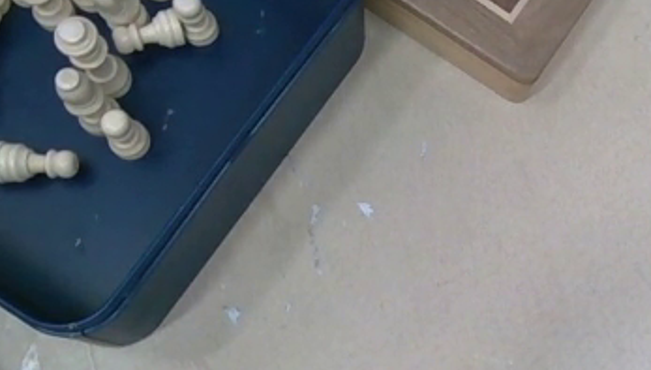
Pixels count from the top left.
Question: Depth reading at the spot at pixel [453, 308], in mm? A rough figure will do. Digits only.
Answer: 343

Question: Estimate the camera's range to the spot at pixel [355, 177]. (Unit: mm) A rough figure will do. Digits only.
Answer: 361

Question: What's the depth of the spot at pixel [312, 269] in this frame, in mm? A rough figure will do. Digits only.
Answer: 351

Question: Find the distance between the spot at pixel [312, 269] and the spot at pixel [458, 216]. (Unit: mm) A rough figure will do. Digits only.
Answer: 67

